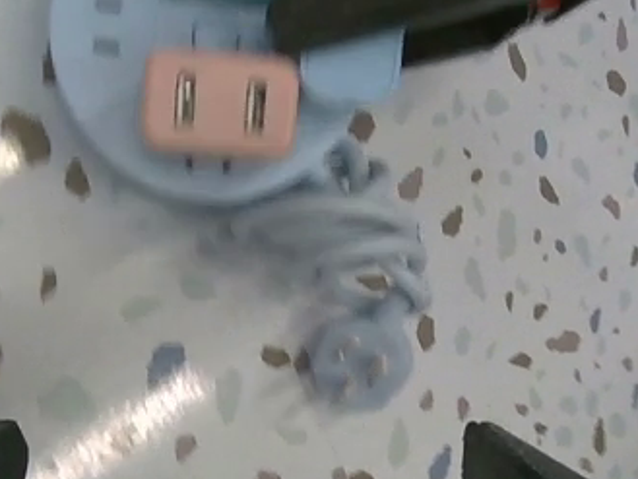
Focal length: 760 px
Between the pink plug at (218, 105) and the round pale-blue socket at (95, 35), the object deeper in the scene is the round pale-blue socket.
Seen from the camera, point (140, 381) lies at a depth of 10.0 inches.
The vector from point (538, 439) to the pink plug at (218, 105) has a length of 10.8 inches.
